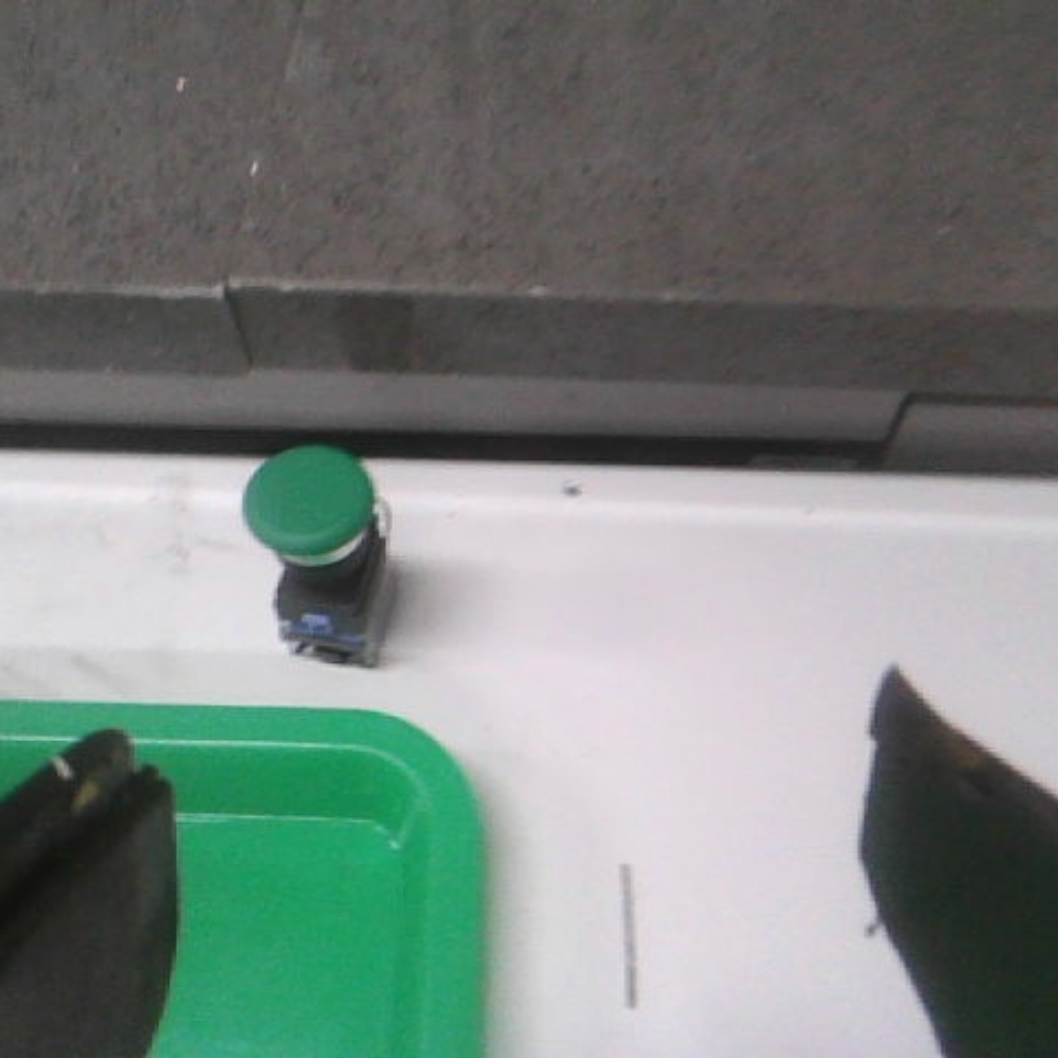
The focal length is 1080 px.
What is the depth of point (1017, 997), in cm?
8.6
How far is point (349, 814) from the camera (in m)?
0.33
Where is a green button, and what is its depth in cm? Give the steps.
Position in the image: (309, 497)
Opposite edges: (249, 527), (368, 476)
Apparent size = sqrt((368 - 249)**2 + (527 - 476)**2) = 129 px
Actual size ~ 3.7 cm
Distance from the camera = focal length * actual size / apparent size = 1080 * 3.7 / 129 = 31.0 cm
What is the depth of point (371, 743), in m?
0.31
